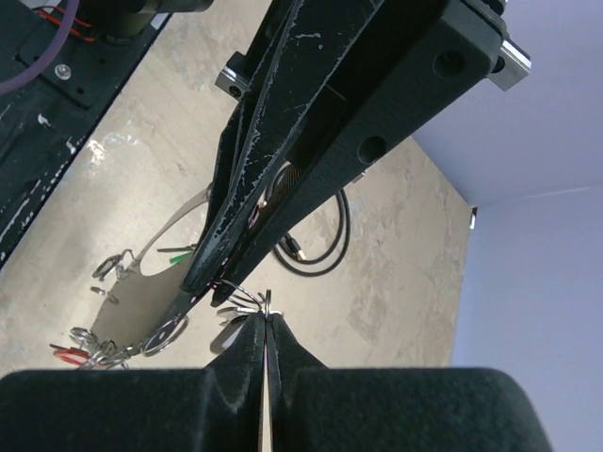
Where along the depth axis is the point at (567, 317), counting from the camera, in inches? approx. 28.3 in
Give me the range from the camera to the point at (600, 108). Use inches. approx. 26.3 in
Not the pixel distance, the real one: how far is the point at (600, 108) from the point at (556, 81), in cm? approx. 9.0 cm
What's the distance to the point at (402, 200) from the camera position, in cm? approx. 73.3 cm
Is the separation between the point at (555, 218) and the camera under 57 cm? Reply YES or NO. NO
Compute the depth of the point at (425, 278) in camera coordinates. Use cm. approx. 74.8 cm
